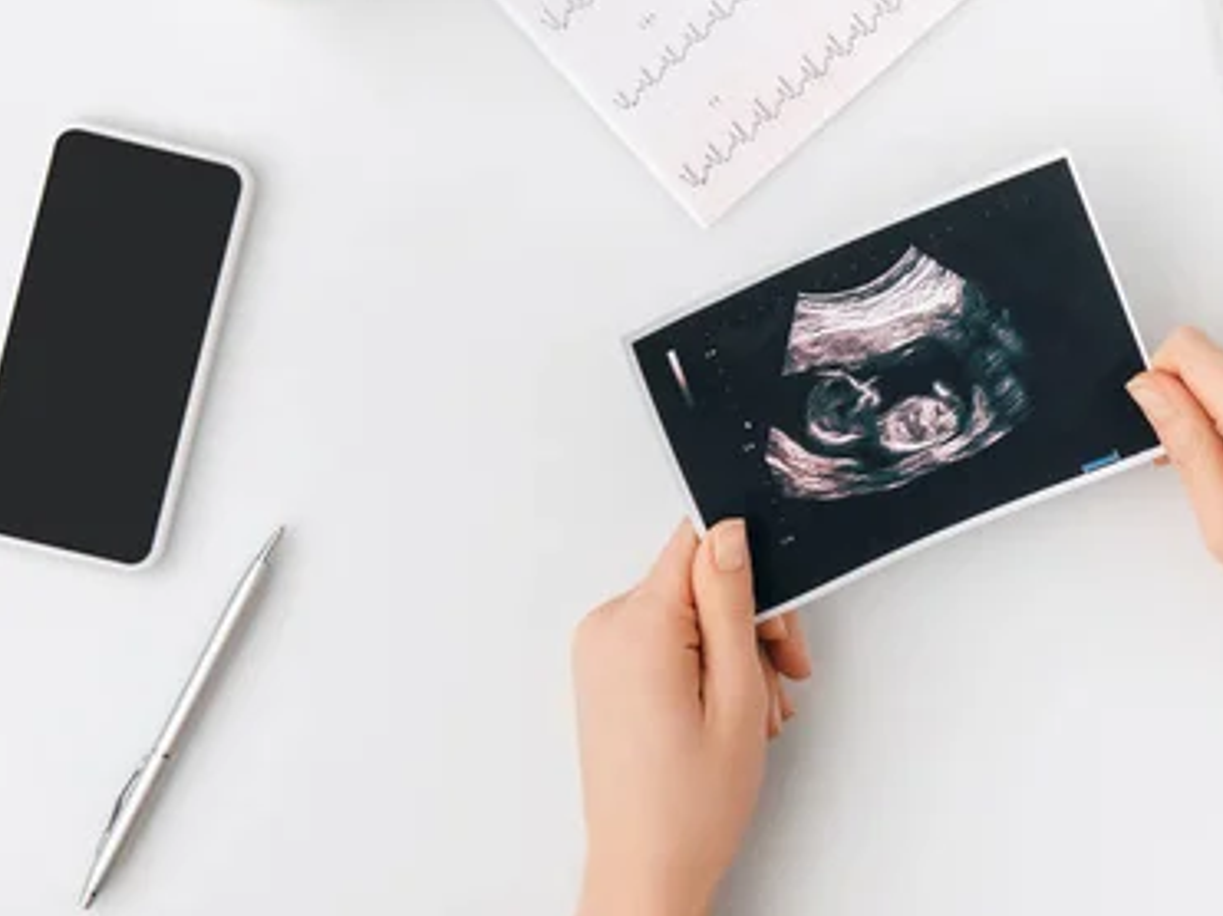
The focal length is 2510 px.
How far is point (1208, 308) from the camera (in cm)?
82.1
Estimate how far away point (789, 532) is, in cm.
79.3
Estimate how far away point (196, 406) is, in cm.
81.8
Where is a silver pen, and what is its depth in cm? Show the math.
Position in the image: (173, 729)
Opposite edges: (84, 907), (278, 532)
Apparent size = √((278 − 84)² + (907 − 532)²) = 422 px
Physical size ≈ 13.7 cm
Depth = focal length × physical size / apparent size = 2510 × 13.7 / 422 = 81.5 cm
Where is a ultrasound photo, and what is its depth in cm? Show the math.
Position in the image: (904, 383)
Opposite edges: (687, 476), (1115, 291)
Apparent size = √((1115 − 687)² + (476 − 291)²) = 466 px
Physical size ≈ 14.7 cm
Depth = focal length × physical size / apparent size = 2510 × 14.7 / 466 = 79.2 cm
